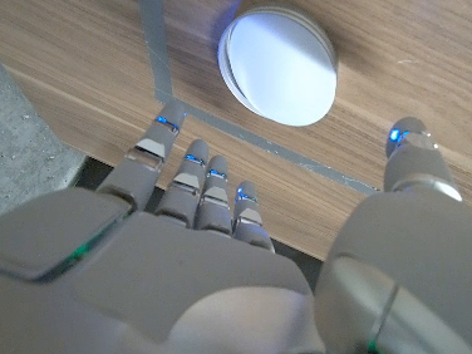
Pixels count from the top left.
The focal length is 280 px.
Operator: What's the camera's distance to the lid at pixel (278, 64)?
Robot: Around 18.2 centimeters.
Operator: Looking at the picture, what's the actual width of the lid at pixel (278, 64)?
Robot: Maybe 8.3 centimeters.
